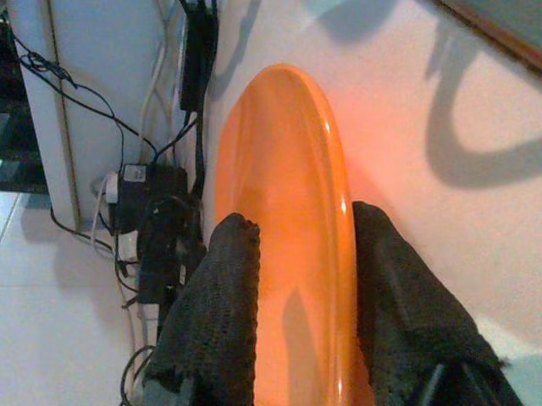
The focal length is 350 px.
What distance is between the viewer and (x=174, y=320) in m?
0.06

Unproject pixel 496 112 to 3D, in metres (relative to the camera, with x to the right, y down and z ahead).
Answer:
(0.050, -0.021, 0.075)

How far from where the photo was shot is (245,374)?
0.197 feet

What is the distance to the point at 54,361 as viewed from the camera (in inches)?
22.67

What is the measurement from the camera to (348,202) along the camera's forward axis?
0.307 feet

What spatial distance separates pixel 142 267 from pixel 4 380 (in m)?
0.37

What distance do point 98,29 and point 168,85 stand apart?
0.11 meters

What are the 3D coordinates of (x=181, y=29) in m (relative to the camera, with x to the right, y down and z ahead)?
(-0.125, -0.239, 0.458)

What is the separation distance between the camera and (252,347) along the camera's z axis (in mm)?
64

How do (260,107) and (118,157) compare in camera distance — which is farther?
(118,157)

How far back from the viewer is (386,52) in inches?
4.46

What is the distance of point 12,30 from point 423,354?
0.56m

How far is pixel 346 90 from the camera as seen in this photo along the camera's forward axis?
0.437 ft

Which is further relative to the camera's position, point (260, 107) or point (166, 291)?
point (166, 291)

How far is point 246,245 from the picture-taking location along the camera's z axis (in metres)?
0.08

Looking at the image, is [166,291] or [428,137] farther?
[166,291]

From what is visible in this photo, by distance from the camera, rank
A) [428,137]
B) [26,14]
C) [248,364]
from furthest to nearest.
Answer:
[26,14] → [428,137] → [248,364]

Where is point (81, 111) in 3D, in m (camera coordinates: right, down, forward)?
(-0.301, -0.147, 0.529)

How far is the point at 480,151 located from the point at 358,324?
49 millimetres

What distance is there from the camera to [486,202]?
77 millimetres

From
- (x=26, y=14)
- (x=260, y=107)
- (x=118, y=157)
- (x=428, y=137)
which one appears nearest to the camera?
(x=428, y=137)

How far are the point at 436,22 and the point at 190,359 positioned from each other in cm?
10.2

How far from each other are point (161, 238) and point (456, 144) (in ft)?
1.35
